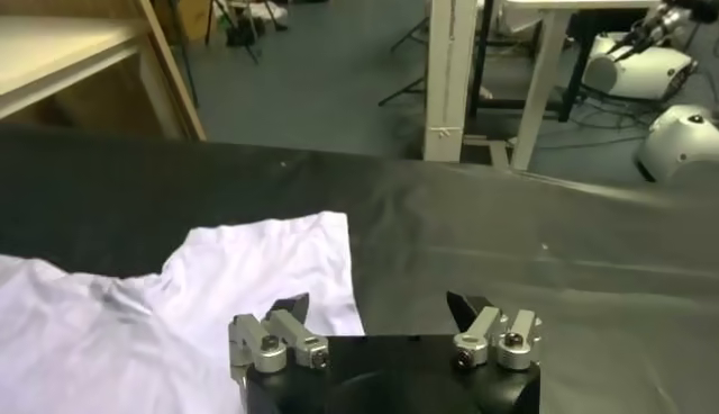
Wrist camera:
Question: If I'm looking through this camera, how far away is the point at 679,150 in m?
Answer: Roughly 1.43m.

Question: How far into the scene is the point at 88,98, counting from the camera in m?
Answer: Roughly 1.25m.

Question: Can you tell how far the point at 270,99 is from the camera in m?
Answer: Roughly 2.52m.

Question: Estimate how far from the lens the point at 390,137 is. (in m)
Answer: Roughly 2.05m.

Question: Say whether the point at 452,183 is located less than 0.7m from the camera that shot this. (yes/no)
Answer: Yes.

Question: how far is it the point at 270,99 to the point at 452,183
(in m)
Answer: Roughly 2.36m.

Question: The point at 157,41 further away than the point at 697,228? (yes/no)
Answer: Yes.

